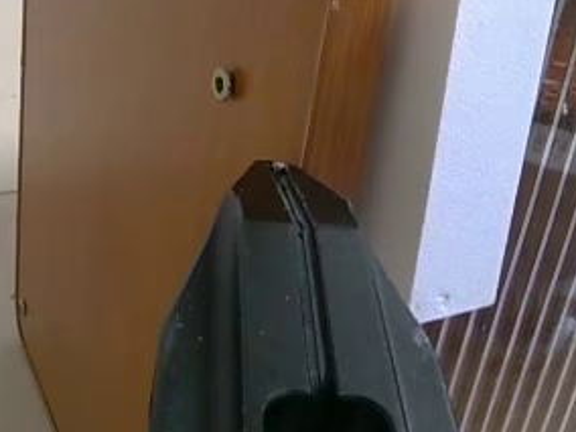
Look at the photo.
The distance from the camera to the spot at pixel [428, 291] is 10.4 cm.
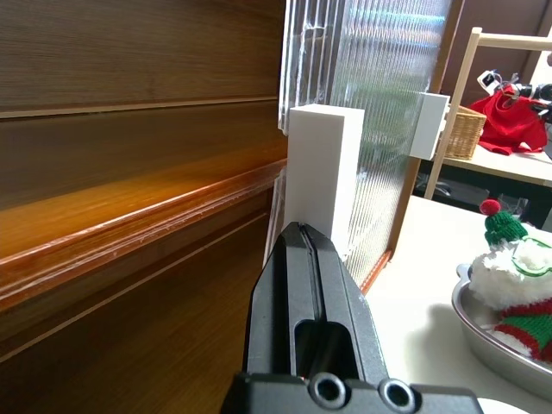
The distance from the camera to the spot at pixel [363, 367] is 6.1 cm.
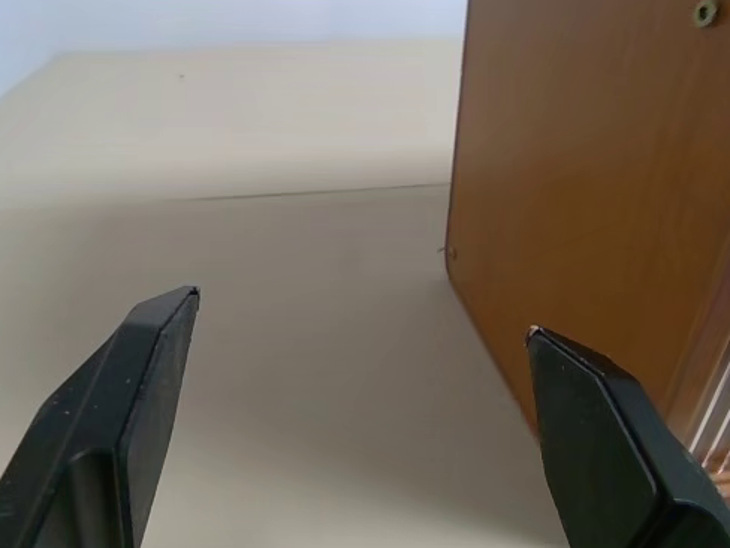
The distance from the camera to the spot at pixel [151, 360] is 7.7 cm.
